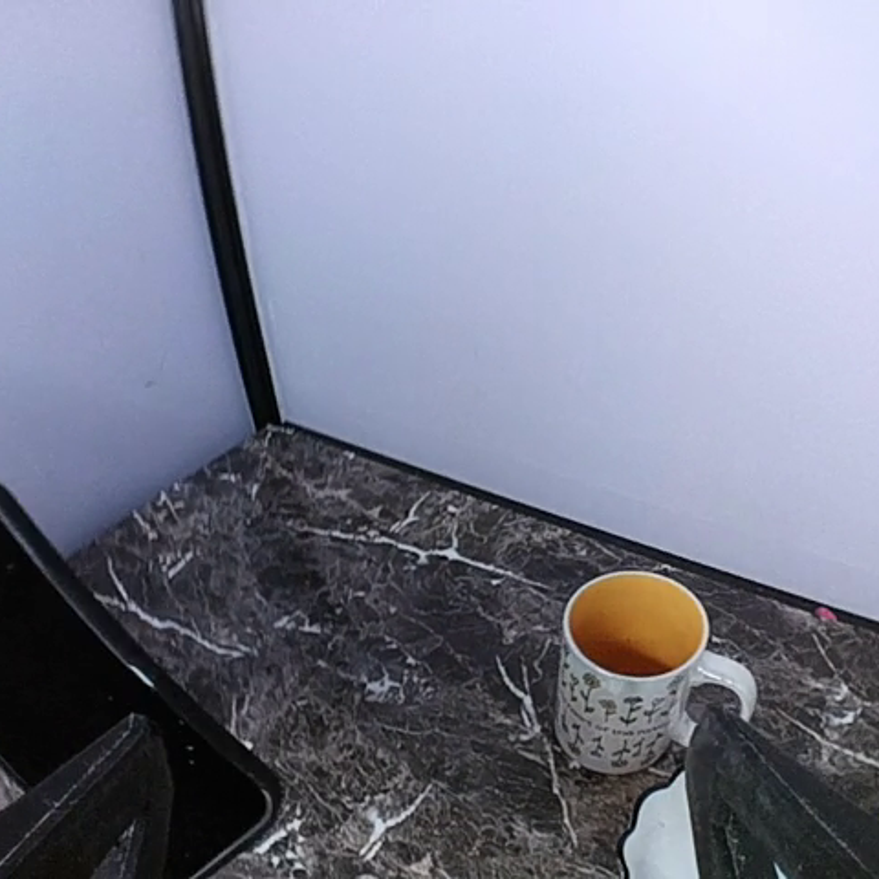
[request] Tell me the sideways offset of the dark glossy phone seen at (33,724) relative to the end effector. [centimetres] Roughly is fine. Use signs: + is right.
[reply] -13
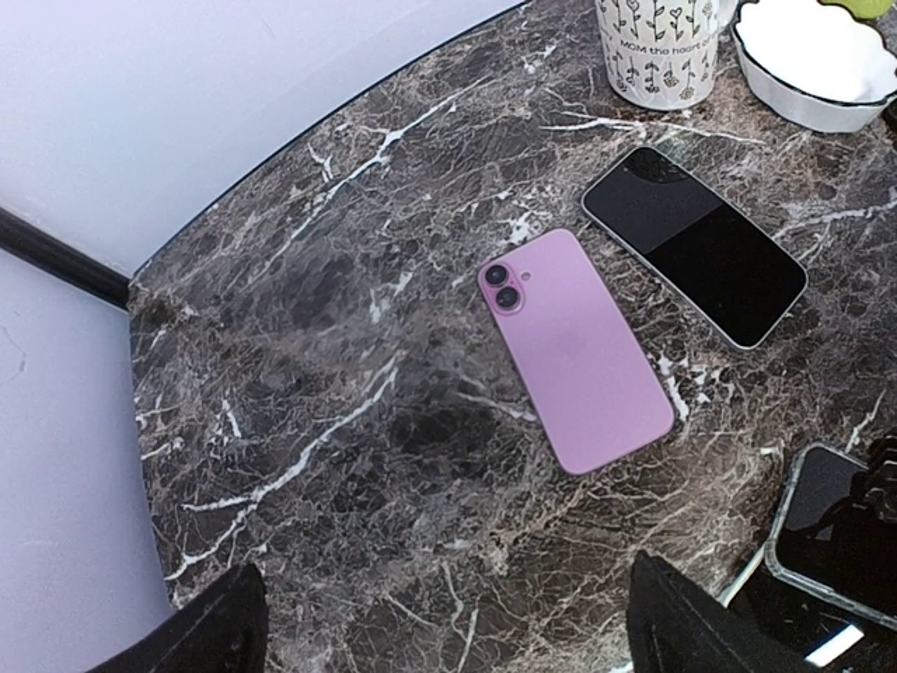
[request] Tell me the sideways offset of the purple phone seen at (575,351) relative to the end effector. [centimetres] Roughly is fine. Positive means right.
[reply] 8
